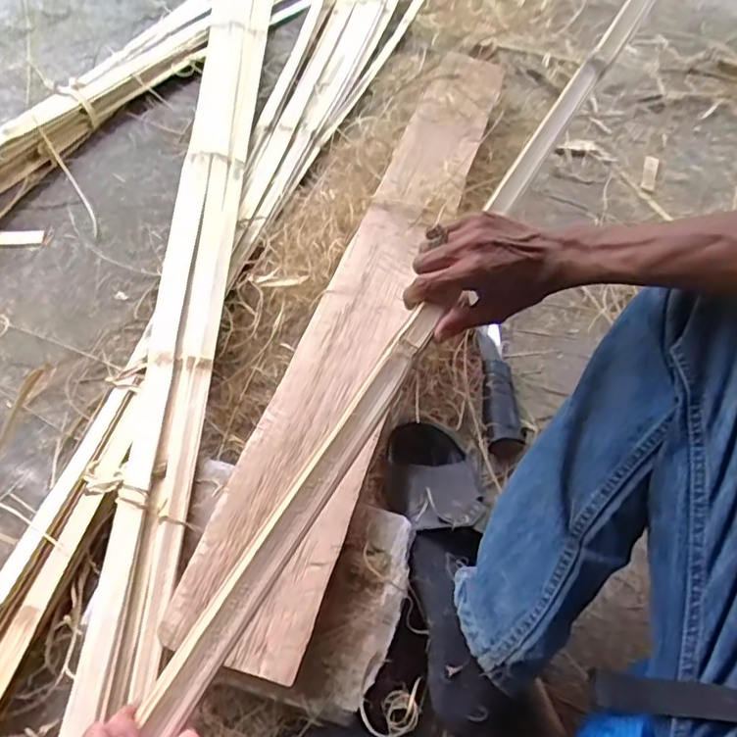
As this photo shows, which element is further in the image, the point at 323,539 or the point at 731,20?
the point at 731,20

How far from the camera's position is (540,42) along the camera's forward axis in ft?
4.199

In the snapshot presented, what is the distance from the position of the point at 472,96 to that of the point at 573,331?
0.454 m

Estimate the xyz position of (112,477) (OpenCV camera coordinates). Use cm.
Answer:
(-28.3, 12.1, 66.9)

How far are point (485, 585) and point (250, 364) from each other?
41.7cm

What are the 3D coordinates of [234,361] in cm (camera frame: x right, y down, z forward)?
(-18.0, -1.0, 81.6)

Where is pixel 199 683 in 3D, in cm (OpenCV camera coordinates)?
(-10.3, 19.2, 36.9)

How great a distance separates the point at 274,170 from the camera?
3.230ft

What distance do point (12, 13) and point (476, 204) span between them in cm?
109.3

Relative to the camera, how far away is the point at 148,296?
88.5cm

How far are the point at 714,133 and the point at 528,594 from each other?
0.975 meters

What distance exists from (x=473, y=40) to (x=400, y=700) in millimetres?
1184

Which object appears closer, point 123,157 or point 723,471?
point 723,471

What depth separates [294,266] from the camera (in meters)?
0.909

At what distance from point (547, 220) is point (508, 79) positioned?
339mm

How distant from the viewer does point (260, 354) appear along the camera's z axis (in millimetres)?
820

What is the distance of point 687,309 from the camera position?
1.641 ft

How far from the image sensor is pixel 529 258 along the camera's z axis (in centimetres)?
50.2

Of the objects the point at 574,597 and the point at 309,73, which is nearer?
the point at 574,597

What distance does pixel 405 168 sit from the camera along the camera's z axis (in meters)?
0.899

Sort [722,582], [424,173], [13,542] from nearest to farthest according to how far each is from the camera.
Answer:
[722,582] → [13,542] → [424,173]

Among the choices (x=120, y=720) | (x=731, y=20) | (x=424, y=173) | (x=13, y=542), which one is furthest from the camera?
(x=731, y=20)

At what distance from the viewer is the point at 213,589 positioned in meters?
0.531
